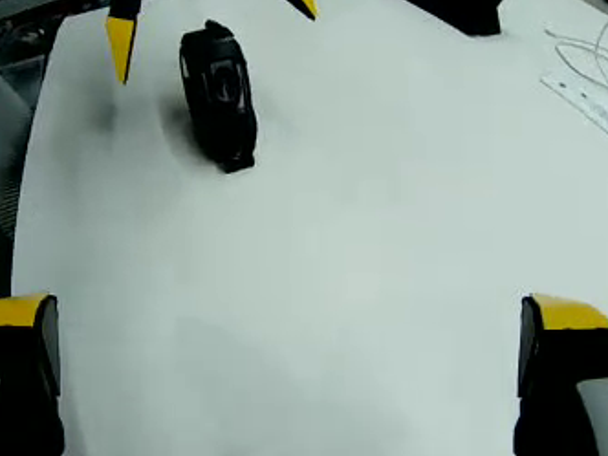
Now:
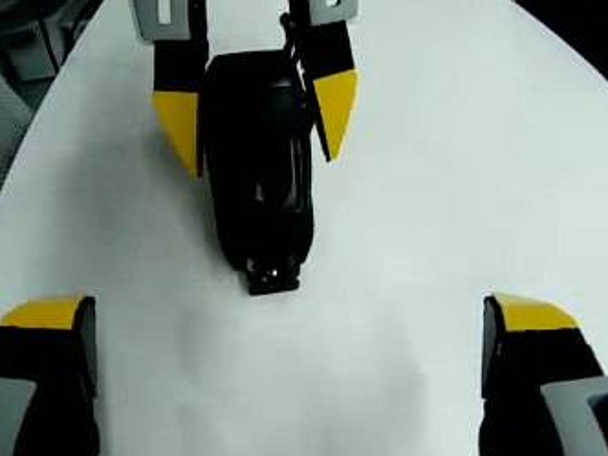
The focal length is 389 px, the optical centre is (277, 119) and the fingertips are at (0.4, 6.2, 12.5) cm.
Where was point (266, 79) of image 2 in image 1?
[215, 41]
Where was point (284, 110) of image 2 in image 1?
[229, 53]
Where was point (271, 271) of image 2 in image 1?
[235, 154]
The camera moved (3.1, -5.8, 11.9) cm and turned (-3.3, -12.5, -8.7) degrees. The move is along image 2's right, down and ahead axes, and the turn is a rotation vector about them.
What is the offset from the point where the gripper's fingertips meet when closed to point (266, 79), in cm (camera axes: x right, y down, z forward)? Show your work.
Same point in image 1: (215, 41)
Lens distortion: small
With the camera's turn undone = (215, 41) rotated by (3.3, 12.5, 8.7) degrees = (314, 16)
Disparity in y = 16 - 79 = -63 px
Pixels from centre = 16 - 119 = -103 px
Depth = (focal length * move down - pixels from centre * move ahead) / disparity = (389 * (-5.8) - (-103) * 11.9) / (-63) = (-2256.2 - (-1225.7)) / (-63) = -1030.5 / (-63) = 16.4 cm
Right of the camera = (x - centre x) * depth / focal length = (266 - 277) * 16.4 / 389 = -0.5 cm
Down from the camera = (y - centre y) * depth / focal length = (79 - 119) * 16.4 / 389 = -1.7 cm
From the fingertips = (right, down, depth) - fingertips = (-0.5, -1.7, 16.4) - (0.4, 6.2, 12.5) = (-0.9, -7.9, 3.9) cm
Would closing now pinch that exact spot? no
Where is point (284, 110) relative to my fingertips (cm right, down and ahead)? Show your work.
Same point in image 1: (229, 53)
Lens distortion: small
With the camera's turn undone = (229, 53) rotated by (3.3, 12.5, 8.7) degrees = (326, 30)
Disparity in y = 30 - 110 = -80 px
Pixels from centre = 30 - 119 = -89 px
Depth = (focal length * move down - pixels from centre * move ahead) / disparity = (389 * (-5.8) - (-89) * 11.9) / (-80) = (-2256.2 - (-1059.1)) / (-80) = -1197.1 / (-80) = 15.0 cm
Right of the camera = (x - centre x) * depth / focal length = (284 - 277) * 15.0 / 389 = 0.3 cm
Down from the camera = (y - centre y) * depth / focal length = (110 - 119) * 15.0 / 389 = -0.3 cm
From the fingertips = (right, down, depth) - fingertips = (0.3, -0.3, 15.0) - (0.4, 6.2, 12.5) = (-0.1, -6.5, 2.5) cm
Would closing now pinch that exact spot? no
